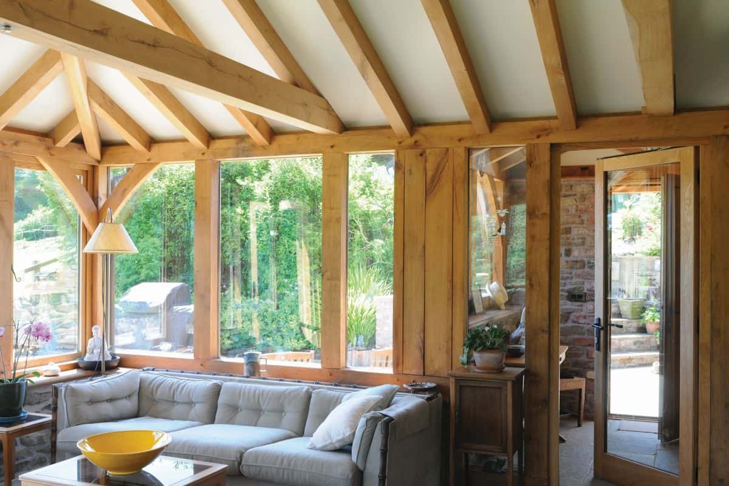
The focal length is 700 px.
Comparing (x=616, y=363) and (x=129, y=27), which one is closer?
(x=129, y=27)

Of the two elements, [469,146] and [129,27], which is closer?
[129,27]

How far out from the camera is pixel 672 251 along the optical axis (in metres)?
4.81

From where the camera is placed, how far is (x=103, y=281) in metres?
6.29

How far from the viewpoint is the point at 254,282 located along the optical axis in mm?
5785

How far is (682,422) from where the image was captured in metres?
4.64

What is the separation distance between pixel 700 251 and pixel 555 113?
131 centimetres

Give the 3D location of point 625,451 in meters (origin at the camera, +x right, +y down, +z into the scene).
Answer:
(1.90, 1.52, 5.05)

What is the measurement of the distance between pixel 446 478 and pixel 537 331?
1.25 meters

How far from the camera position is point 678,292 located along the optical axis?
4.77 m

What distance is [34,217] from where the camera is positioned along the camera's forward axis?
5.78 meters

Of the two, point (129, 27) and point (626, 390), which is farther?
point (626, 390)

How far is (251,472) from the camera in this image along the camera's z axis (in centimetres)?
429

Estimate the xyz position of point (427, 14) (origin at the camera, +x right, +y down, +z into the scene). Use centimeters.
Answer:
(36, -131, 400)

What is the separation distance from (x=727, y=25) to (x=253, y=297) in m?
3.88

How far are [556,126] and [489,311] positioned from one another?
1388mm

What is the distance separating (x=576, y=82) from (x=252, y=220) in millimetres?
2789

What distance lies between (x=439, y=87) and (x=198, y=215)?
7.77 ft

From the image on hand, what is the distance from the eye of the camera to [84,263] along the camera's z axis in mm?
6277

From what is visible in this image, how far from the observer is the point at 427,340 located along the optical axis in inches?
201

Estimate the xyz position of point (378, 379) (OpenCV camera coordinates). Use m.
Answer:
(0.11, 1.03, 5.24)
